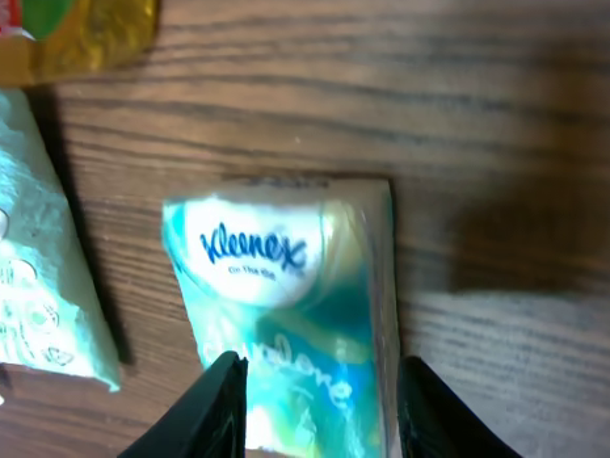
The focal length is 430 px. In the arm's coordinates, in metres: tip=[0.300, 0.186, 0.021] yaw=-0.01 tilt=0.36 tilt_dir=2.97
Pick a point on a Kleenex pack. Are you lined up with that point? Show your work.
Kleenex pack: at (291, 307)
Spot straight below the gripper: (334, 372)
Error right in the image ≈ -0.009 m
Error up in the image ≈ 0.015 m
Image right, in the arm's axes = (cos(yaw), sin(yaw)) = (cos(-0.01), sin(-0.01)) = (1.000, -0.010)
Image up, in the arm's axes = (-sin(yaw), cos(yaw)) = (0.010, 1.000)
Move = error right · image right + error up · image up = -0.009 · (1.000, -0.010) + 0.015 · (0.010, 1.000) = (-0.009, 0.015) m
Target = tip + move = (0.300, 0.186) + (-0.009, 0.015) = (0.291, 0.201) m
Distance to move = √((-0.009)² + 0.015²) = 0.017 m
Lined up (within 0.02 m)? 0.017 < 0.02, so yes
